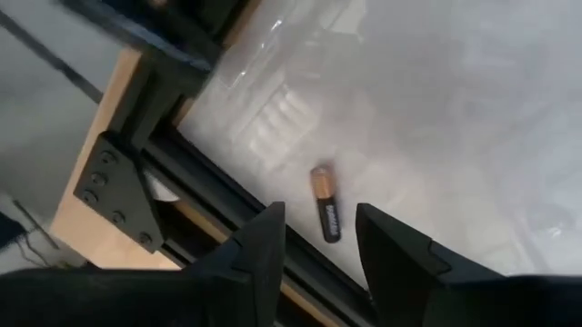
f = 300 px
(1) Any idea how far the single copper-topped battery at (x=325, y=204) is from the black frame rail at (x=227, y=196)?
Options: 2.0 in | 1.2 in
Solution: 2.0 in
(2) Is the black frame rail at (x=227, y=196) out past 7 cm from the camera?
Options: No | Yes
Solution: Yes
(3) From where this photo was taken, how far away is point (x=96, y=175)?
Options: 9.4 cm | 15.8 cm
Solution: 15.8 cm
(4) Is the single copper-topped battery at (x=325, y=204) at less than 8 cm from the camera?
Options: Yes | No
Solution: No
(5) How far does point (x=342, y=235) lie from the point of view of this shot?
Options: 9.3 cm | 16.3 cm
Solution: 16.3 cm
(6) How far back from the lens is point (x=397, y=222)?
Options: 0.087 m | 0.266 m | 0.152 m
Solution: 0.087 m
